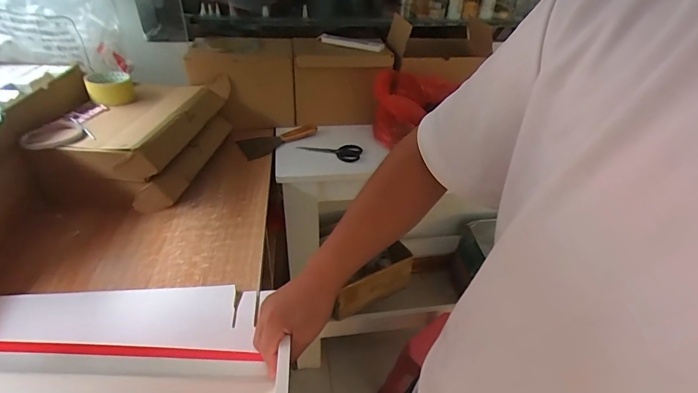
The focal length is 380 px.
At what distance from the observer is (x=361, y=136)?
96.4 cm

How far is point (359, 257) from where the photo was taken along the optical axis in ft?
1.413

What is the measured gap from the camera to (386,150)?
95.4 centimetres

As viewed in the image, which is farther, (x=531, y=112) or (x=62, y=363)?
(x=62, y=363)

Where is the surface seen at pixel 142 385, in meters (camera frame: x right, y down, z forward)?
(-0.217, 0.200, 0.402)

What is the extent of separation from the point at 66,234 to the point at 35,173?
11.0cm

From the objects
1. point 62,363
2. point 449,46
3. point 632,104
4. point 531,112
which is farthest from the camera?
point 449,46

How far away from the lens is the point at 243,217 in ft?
2.304

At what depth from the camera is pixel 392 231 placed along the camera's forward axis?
0.435 metres

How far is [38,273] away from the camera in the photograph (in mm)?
541

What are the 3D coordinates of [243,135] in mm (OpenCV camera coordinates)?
(-260, -152, 941)

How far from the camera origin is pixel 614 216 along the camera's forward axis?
179 millimetres

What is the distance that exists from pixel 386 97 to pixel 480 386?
2.483 feet

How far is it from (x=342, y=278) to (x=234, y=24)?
79.9cm

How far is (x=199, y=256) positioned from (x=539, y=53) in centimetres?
55.5

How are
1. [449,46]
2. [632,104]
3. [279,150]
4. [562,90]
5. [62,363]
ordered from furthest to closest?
[449,46], [279,150], [62,363], [562,90], [632,104]

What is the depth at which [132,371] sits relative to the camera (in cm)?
40.1

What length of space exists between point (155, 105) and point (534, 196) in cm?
84.7

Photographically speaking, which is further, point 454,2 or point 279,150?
point 454,2

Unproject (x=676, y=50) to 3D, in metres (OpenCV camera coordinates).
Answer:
(0.145, -0.065, 0.169)

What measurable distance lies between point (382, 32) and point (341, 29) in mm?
130

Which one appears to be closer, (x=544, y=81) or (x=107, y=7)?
(x=544, y=81)

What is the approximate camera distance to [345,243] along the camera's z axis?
0.425 meters
